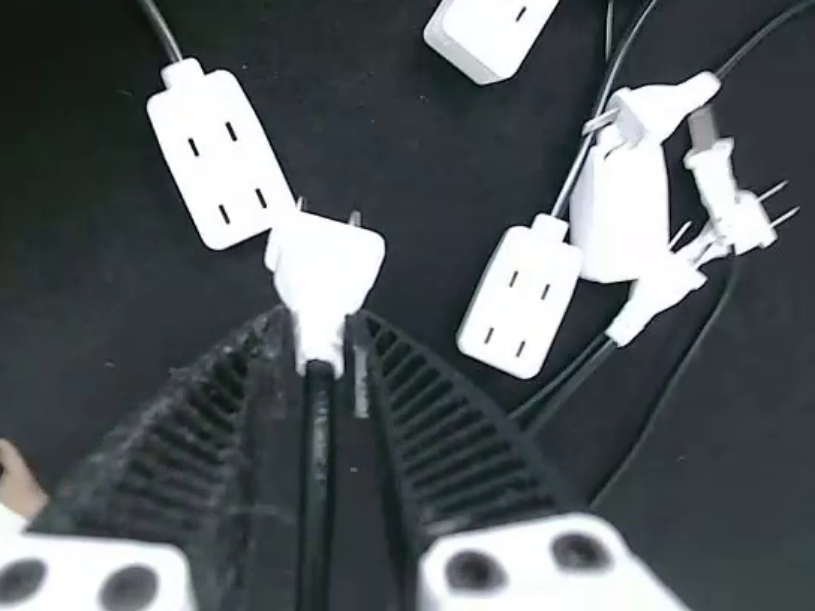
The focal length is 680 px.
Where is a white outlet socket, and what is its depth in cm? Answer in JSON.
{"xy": [219, 171], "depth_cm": 20.2}
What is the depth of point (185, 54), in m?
0.211
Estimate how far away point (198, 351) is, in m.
0.231
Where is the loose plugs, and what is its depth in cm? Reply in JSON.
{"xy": [661, 288], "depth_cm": 26.0}
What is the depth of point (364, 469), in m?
0.257
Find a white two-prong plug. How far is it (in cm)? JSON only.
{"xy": [324, 264], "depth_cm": 13.8}
